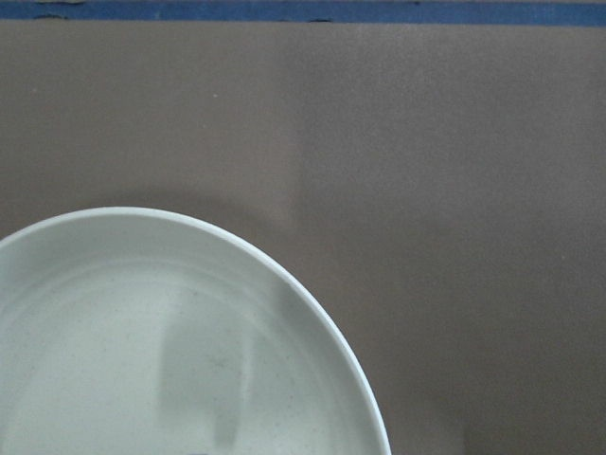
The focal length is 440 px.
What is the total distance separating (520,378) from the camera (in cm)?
16.2

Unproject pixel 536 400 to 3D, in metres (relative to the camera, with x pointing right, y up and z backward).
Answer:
(0.085, -0.064, -0.161)

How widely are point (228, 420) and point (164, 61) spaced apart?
15.8cm

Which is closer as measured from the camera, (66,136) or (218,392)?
(218,392)

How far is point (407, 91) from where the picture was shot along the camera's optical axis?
0.181m

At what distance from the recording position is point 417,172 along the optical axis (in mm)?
177

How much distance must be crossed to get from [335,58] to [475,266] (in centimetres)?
10.4

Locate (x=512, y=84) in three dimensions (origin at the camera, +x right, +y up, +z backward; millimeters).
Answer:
(84, 57, -175)

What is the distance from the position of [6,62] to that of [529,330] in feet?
0.867

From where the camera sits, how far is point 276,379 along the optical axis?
0.561 feet

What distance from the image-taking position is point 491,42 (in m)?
0.179

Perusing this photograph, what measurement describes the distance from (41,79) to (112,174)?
0.206 ft

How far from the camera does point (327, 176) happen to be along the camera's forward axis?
182mm

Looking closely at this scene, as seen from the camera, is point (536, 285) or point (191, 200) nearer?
point (536, 285)

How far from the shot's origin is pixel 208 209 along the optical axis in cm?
18.9

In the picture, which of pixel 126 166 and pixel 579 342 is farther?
pixel 126 166

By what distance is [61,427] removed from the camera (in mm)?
182

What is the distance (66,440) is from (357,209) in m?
0.154

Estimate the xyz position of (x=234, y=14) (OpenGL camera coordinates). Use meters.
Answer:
(-0.031, 0.095, -0.197)

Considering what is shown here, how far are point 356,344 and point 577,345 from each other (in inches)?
3.18

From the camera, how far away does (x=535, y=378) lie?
162 mm
